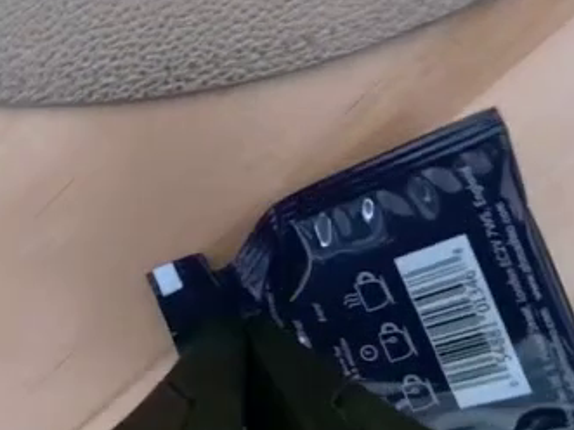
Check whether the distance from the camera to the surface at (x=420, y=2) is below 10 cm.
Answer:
yes
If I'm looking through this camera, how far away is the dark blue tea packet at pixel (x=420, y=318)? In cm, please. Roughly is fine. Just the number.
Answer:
9
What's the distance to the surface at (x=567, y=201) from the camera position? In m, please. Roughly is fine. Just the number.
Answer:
0.10
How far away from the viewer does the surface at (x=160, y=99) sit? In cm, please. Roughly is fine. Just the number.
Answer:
8
